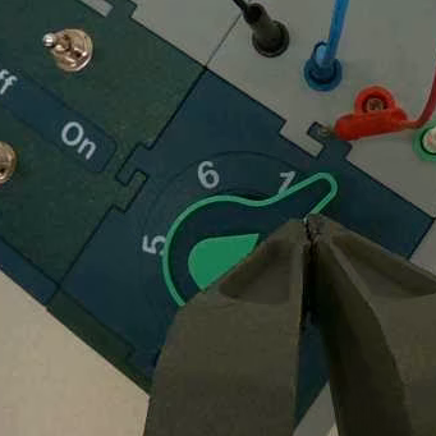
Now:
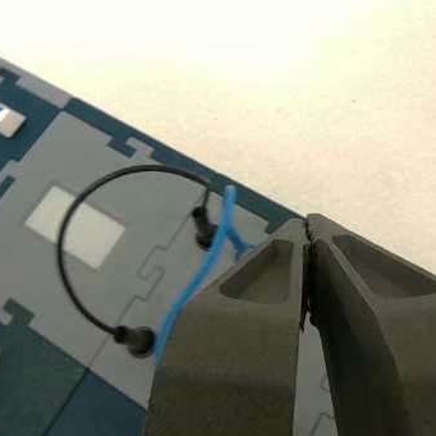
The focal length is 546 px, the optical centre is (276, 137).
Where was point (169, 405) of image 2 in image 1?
on the gripper
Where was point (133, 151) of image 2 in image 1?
out of view
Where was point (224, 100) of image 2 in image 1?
out of view
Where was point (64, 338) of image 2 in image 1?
[175, 31]
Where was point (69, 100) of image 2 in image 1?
out of view
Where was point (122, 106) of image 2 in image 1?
out of view
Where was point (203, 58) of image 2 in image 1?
out of view
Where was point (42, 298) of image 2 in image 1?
out of view
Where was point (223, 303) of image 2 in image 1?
on the gripper
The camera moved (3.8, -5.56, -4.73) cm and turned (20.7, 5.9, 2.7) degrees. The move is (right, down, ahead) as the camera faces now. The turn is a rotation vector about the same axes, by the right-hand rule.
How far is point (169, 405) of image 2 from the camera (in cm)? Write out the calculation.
In image 1: it moves with the camera, so can't triangulate
Estimated depth ≈ 7.0 cm
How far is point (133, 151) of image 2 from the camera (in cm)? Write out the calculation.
In image 1: out of view, so can't triangulate
Estimated depth ≈ 29.0 cm
